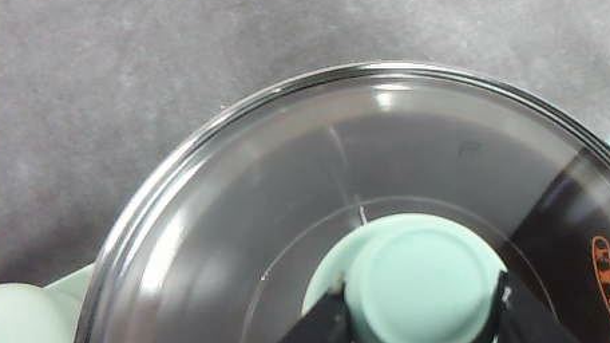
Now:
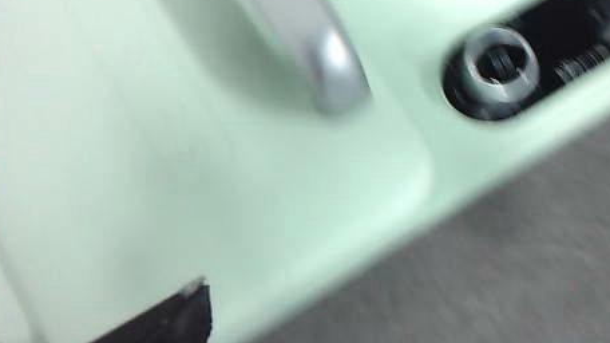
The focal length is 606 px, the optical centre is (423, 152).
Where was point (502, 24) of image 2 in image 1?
out of view
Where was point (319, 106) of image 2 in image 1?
out of view
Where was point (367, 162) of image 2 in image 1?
out of view
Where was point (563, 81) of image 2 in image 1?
out of view
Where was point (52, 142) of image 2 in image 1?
out of view
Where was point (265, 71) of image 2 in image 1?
out of view
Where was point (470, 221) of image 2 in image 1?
out of view
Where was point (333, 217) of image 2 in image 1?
out of view
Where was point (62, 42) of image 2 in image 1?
out of view
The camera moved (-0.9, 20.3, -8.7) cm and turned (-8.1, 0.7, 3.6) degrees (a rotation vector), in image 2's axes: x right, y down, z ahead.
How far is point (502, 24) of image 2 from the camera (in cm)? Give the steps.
Match in image 1: out of view, so can't triangulate
Depth by eye ~ 30.8 cm
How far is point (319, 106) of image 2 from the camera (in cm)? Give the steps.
Match in image 1: out of view, so can't triangulate
Depth by eye ~ 25.0 cm
